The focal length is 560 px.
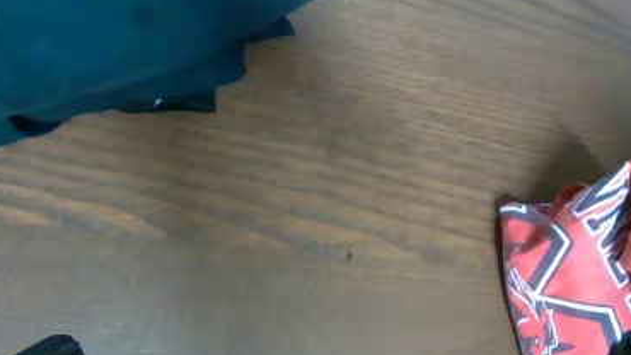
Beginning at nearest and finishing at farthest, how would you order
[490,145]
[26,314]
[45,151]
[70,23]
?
[70,23] → [26,314] → [45,151] → [490,145]

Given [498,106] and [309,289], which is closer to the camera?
[309,289]

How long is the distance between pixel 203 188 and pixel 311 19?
0.144 metres

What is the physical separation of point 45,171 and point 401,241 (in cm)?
22.2

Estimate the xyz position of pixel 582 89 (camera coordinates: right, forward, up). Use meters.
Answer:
(0.215, 0.432, 0.071)

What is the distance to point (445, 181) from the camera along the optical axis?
0.385m

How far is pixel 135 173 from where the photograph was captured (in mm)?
341

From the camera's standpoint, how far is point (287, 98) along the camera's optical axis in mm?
375

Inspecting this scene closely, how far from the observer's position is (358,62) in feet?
1.292

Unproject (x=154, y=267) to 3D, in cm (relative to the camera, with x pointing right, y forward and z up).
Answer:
(-9.3, 32.9, -5.2)

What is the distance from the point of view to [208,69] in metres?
0.297

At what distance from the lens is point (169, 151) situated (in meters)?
0.348

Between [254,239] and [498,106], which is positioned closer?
[254,239]

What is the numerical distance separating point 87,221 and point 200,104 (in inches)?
3.76

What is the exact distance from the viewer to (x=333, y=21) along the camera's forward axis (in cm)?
39.8

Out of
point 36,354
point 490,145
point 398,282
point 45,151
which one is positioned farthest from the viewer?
point 490,145

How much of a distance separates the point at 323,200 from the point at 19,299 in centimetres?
18.1

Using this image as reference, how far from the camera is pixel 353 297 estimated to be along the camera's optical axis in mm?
350

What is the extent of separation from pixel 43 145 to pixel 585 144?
380 millimetres

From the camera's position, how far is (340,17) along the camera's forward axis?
400 mm

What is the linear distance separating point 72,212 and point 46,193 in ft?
0.059

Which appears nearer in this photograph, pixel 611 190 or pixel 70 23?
pixel 70 23

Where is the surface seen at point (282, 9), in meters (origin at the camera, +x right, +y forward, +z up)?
(-0.018, 0.302, 0.092)
